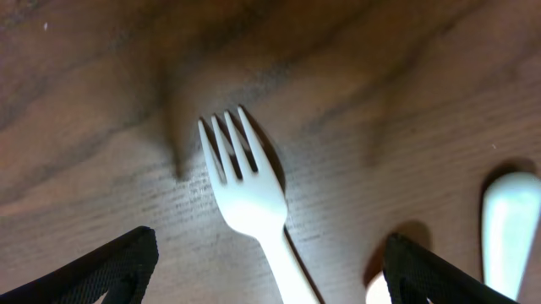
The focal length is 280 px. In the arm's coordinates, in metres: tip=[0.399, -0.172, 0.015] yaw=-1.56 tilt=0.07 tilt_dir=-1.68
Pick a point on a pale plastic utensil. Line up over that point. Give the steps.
Pale plastic utensil: pixel (250, 199)
Spot straight below the gripper: (265, 222)
Offset right in the image: about -0.006 m
Offset up in the image: about 0.011 m
Image right, in the arm's axes = (cos(yaw), sin(yaw)) = (cos(-1.56), sin(-1.56)) = (0.011, -1.000)
Image up, in the arm's axes = (-sin(yaw), cos(yaw)) = (1.000, 0.011)
Move = offset right * image right + offset up * image up = -0.006 * (0.011, -1.000) + 0.011 * (1.000, 0.011) = (0.011, 0.006) m
Goal = tip + move = (0.399, -0.172) + (0.011, 0.006) = (0.410, -0.166) m
Distance to move = sqrt(0.011^2 + 0.006^2) = 0.013 m
Lined up to begin with (within 0.02 m)? 0.013 < 0.02, so yes
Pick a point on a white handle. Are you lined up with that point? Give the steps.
White handle: pixel (293, 283)
Spot straight below the gripper: (265, 222)
Offset right in the image: about 0.015 m
Offset up in the image: about -0.049 m
Image right, in the arm's axes = (cos(yaw), sin(yaw)) = (cos(-1.56), sin(-1.56)) = (0.011, -1.000)
Image up, in the arm's axes = (-sin(yaw), cos(yaw)) = (1.000, 0.011)
Move = offset right * image right + offset up * image up = 0.015 * (0.011, -1.000) + (-0.049) * (1.000, 0.011) = (-0.049, -0.016) m
Goal = tip + move = (0.399, -0.172) + (-0.049, -0.016) = (0.350, -0.188) m
Distance to move = sqrt((-0.049)^2 + (-0.016)^2) = 0.052 m
Lined up (within 0.02 m)? 0.052 >= 0.02, so no
